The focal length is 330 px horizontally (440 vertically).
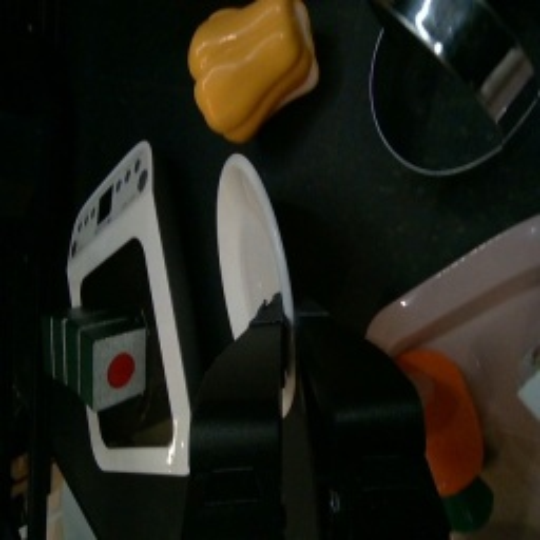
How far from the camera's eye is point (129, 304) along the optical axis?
0.244m

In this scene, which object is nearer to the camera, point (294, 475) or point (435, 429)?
point (435, 429)

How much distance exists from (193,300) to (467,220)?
0.585 ft

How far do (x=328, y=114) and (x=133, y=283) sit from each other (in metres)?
0.161

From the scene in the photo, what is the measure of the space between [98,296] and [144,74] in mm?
144

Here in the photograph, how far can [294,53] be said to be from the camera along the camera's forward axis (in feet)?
0.506

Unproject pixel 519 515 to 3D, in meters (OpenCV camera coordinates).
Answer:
(0.097, 0.072, 0.128)

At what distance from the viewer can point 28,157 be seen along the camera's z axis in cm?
35.4

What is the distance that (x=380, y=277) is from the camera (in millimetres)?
160

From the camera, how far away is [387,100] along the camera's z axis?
141mm

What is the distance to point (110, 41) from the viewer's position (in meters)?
0.307

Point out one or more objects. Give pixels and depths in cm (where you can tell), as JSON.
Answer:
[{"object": "plate", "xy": [249, 228]}, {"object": "black pan", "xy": [454, 85]}, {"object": "yellow pepper", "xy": [254, 68], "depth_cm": 16.4}]

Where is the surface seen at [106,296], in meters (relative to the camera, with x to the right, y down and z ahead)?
(-0.133, 0.017, 0.265)

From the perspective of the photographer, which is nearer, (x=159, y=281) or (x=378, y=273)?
(x=378, y=273)

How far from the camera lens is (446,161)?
138 millimetres

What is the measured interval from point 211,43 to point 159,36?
0.362 ft

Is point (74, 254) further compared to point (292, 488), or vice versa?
point (74, 254)

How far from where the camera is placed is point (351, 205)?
168mm
